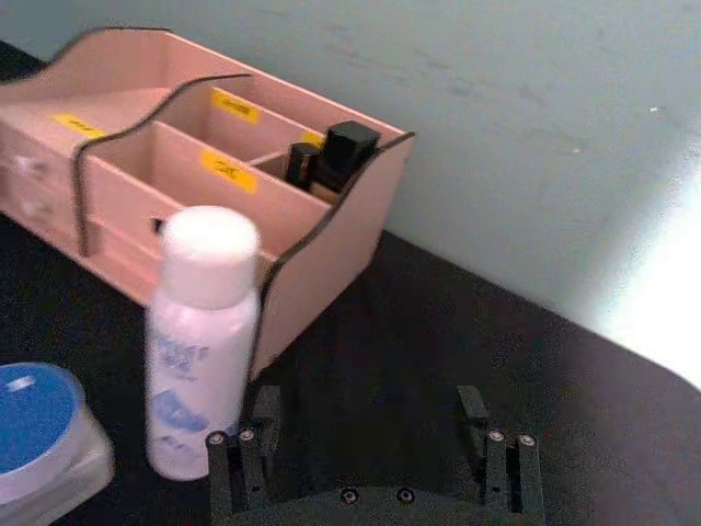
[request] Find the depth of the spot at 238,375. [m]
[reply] 0.192 meters.
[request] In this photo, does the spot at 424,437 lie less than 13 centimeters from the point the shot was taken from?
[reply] No.
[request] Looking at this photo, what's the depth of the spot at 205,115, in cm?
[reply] 36.8 centimeters.
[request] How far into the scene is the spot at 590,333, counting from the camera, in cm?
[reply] 43.8 centimeters.
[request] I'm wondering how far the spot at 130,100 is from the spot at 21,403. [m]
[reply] 0.310 meters.
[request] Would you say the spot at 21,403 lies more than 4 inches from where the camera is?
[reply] Yes.
